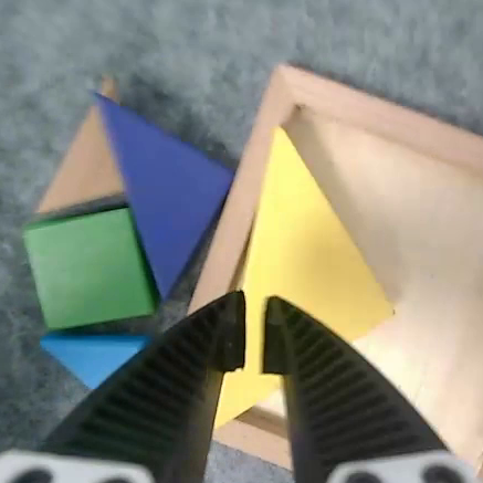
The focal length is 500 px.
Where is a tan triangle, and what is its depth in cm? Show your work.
Position in the image: (85, 169)
Endpoints: (64, 158), (122, 189)
Apparent size = √((122 − 64)² + (189 − 158)²) = 66 px
Actual size ≈ 2.2 cm
Distance = focal length × actual size ÷ apparent size = 500 × 2.2 ÷ 66 = 16.7 cm
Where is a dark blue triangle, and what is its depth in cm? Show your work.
Position in the image: (163, 191)
Endpoints: (127, 196), (221, 165)
Apparent size = √((221 − 127)² + (196 − 165)²) = 99 px
Actual size ≈ 3.2 cm
Distance = focal length × actual size ÷ apparent size = 500 × 3.2 ÷ 99 = 16.2 cm
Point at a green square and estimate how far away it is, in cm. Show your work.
Position in the image: (90, 265)
Endpoints: (76, 215), (104, 322)
Apparent size = √((104 − 76)² + (322 − 215)²) = 111 px
Actual size ≈ 3.6 cm
Distance = focal length × actual size ÷ apparent size = 500 × 3.6 ÷ 111 = 16.2 cm
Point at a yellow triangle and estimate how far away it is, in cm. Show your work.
Position in the image: (307, 252)
Endpoints: (242, 277), (391, 305)
Apparent size = √((391 − 242)² + (305 − 277)²) = 152 px
Actual size ≈ 4.8 cm
Distance = focal length × actual size ÷ apparent size = 500 × 4.8 ÷ 152 = 15.8 cm
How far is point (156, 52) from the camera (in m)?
0.173
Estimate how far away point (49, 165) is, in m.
0.177
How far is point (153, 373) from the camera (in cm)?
9.6
